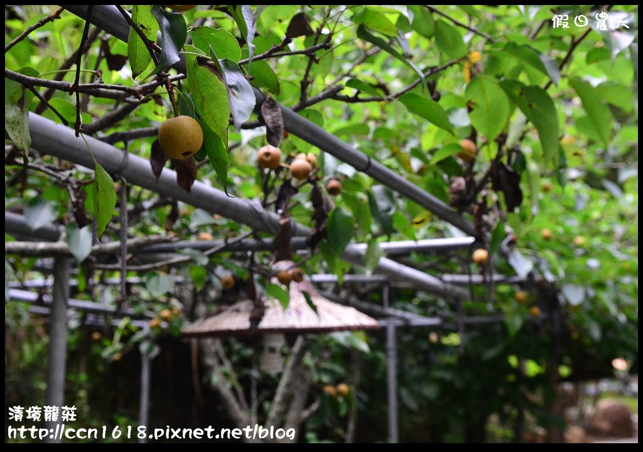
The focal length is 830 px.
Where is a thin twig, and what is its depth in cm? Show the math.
Pixel: (172, 259)
Edges: (91, 267), (252, 232)
Span in the image = √((252 − 91)² + (267 − 232)²) = 165 px
Real span ≈ 30.5 cm
Depth = focal length × real span ÷ span in the image = 830 × 30.5 ÷ 165 = 153.4 cm
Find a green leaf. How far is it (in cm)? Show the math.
Pixel: (208, 95)
Edges: (188, 45), (226, 147)
Span in the image = √((226 − 188)² + (147 − 45)²) = 109 px
Real span ≈ 10.7 cm
Depth = focal length × real span ÷ span in the image = 830 × 10.7 ÷ 109 = 81.5 cm
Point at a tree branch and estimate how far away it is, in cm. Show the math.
Pixel: (400, 91)
Edges: (335, 100), (462, 58)
Span in the image = √((462 − 335)² + (100 − 58)²) = 134 px
Real span ≈ 18.5 cm
Depth = focal length × real span ÷ span in the image = 830 × 18.5 ÷ 134 = 114.6 cm
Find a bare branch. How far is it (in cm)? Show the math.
Pixel: (32, 28)
Edges: (4, 48), (63, 8)
Span in the image = √((63 − 4)² + (48 − 8)²) = 71 px
Real span ≈ 7.5 cm
Depth = focal length × real span ÷ span in the image = 830 × 7.5 ÷ 71 = 87.7 cm
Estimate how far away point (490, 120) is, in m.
1.33
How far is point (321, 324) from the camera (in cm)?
168.0
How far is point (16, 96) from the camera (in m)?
0.90
